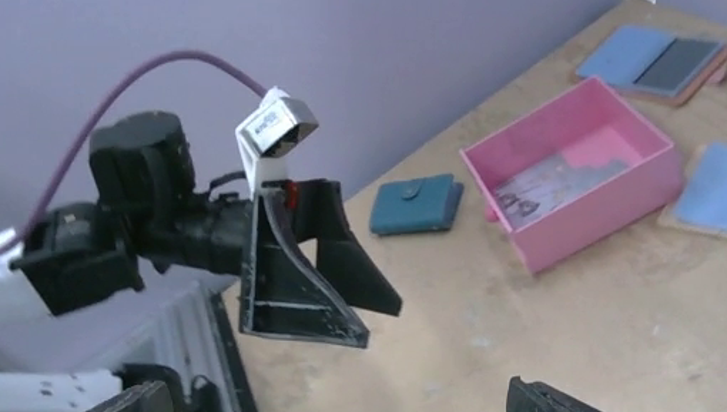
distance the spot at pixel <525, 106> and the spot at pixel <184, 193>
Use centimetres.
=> 52.0
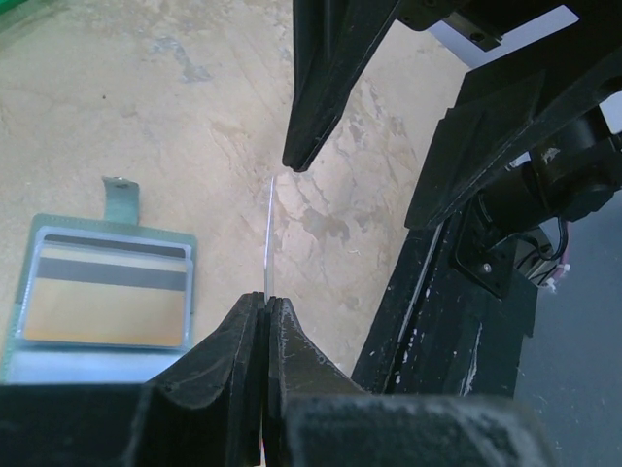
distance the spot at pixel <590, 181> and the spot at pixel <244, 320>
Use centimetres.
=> 35.9
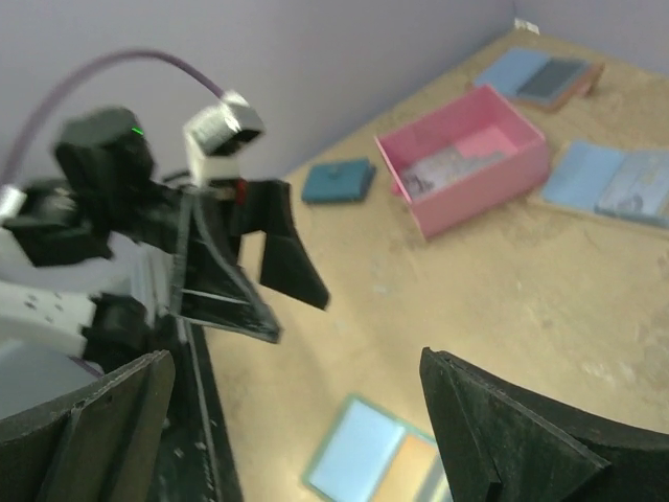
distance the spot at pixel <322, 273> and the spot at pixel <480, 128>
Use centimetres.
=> 31.2
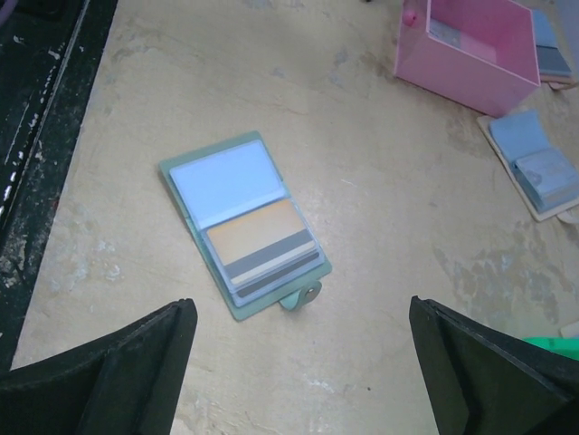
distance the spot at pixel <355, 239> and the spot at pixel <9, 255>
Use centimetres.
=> 29.8
